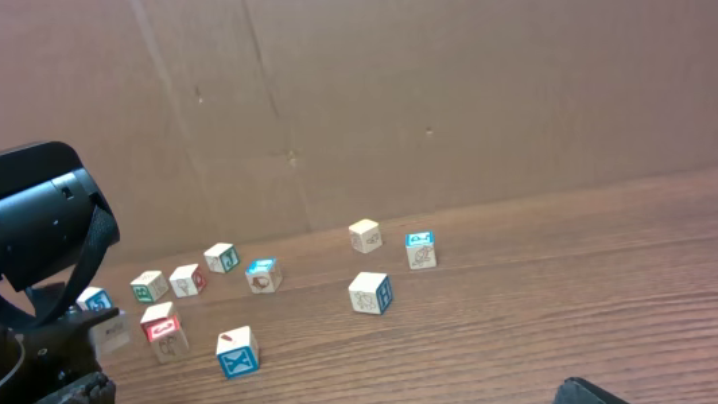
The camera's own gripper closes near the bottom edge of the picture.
**Question:** how much to nudge the hand left or right for the blue-mark cube at (236, 341)
**Answer:** Estimate: 101 mm to the left.

**Question:** How far should I advance the hand so its fingertips are level with the blue-mark cube at (236, 341)?
**Answer:** Approx. 250 mm.

